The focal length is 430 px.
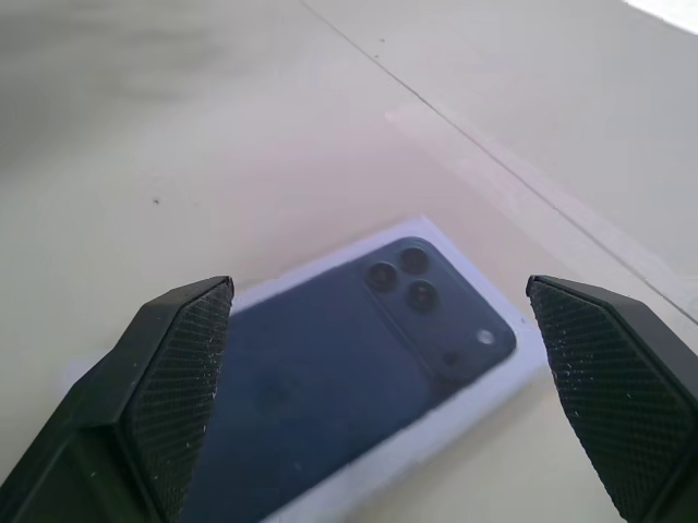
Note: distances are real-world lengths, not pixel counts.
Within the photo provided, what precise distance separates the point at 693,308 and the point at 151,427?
289mm

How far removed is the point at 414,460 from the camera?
0.161 metres

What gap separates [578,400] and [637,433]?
0.63 inches

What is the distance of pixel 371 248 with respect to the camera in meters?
0.231

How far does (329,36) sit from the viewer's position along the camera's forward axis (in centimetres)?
41.9

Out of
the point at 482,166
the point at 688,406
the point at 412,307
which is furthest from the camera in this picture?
the point at 482,166

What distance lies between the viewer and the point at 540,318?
98mm

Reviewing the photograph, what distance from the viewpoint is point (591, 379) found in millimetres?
77

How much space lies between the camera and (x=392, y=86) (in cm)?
37.0

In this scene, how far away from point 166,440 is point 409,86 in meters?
0.366

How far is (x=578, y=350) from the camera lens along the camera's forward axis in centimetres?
8.1

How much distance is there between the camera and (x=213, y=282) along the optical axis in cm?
9.7

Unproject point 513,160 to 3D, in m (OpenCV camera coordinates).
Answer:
(0.126, -0.075, 0.317)

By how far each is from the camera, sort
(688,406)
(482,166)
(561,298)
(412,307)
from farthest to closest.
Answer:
(482,166)
(412,307)
(561,298)
(688,406)

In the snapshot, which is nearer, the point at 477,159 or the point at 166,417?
the point at 166,417

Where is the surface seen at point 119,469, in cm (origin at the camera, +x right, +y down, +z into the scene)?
(-3.1, 2.8, 5.8)

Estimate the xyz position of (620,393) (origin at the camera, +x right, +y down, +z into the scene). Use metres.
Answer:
(0.045, 0.022, 0.069)

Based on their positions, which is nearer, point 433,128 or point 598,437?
point 598,437

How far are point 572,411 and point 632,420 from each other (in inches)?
0.71

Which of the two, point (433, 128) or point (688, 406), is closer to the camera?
point (688, 406)

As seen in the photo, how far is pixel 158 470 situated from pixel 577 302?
0.257ft

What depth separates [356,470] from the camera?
0.512 ft

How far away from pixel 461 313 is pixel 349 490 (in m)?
0.094
